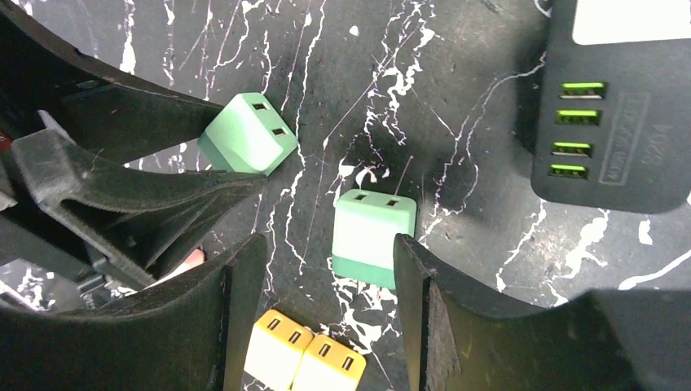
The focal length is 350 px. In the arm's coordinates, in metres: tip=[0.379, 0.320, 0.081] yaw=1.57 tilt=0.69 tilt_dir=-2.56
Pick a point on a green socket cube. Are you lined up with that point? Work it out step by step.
Green socket cube: at (248, 140)
Where the gripper would land, going straight down: (359, 213)
Offset right in the image ≈ -0.066 m
Offset up in the image ≈ 0.034 m
Image right, in the arm's axes = (cos(yaw), sin(yaw)) = (cos(1.57), sin(1.57)) = (0.001, 1.000)
Image up, in the arm's axes = (-sin(yaw), cos(yaw)) = (-1.000, 0.001)
Move = offset right × image right + offset up × image up = -0.066 × (0.001, 1.000) + 0.034 × (-1.000, 0.001) = (-0.034, -0.066) m
New position = tip + move = (0.379, 0.320) + (-0.034, -0.066) = (0.345, 0.254) m
Distance to move = √((-0.034)² + (-0.066)²) = 0.074 m
Lined up (within 0.02 m)? 0.074 ≥ 0.02, so no
